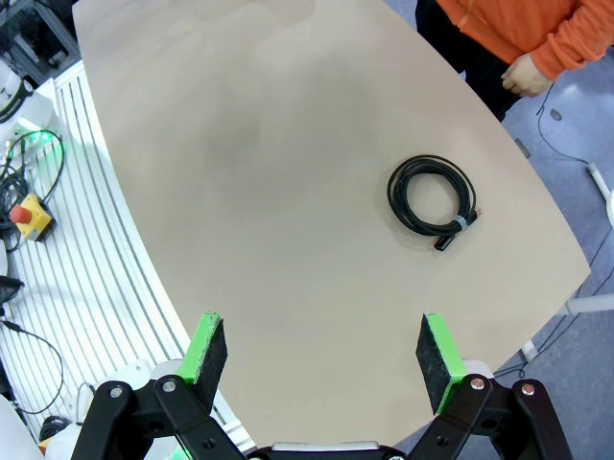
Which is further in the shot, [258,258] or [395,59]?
[395,59]

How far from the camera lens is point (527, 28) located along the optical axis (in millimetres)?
518

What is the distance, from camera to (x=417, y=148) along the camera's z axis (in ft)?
1.661

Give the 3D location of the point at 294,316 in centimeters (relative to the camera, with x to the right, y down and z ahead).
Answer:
(-1.9, 10.4, 45.3)

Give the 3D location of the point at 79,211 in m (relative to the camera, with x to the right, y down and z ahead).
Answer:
(-0.505, -0.059, 0.649)

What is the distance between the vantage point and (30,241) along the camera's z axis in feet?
2.090

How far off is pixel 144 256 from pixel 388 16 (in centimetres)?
66.9

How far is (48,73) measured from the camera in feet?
4.780

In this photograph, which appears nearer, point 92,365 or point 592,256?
point 92,365

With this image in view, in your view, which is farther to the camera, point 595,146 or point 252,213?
point 595,146

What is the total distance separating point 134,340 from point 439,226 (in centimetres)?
56.9

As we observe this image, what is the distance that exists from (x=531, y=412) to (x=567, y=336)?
170.3 cm

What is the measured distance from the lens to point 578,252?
18.37 inches

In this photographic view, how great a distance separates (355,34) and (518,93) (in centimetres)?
39.3

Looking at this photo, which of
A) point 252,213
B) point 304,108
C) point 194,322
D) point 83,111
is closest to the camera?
point 194,322

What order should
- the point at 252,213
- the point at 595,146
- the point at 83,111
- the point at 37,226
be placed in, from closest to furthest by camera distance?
the point at 252,213, the point at 37,226, the point at 83,111, the point at 595,146

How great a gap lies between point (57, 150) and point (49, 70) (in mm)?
1436

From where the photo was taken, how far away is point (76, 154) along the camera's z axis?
2.234 ft

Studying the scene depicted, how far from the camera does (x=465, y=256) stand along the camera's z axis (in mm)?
468

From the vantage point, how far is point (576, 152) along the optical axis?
148.3cm

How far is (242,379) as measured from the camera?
434 mm

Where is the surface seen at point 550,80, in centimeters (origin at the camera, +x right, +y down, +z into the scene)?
(51.1, -33.3, 55.4)

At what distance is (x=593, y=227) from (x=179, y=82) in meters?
1.922
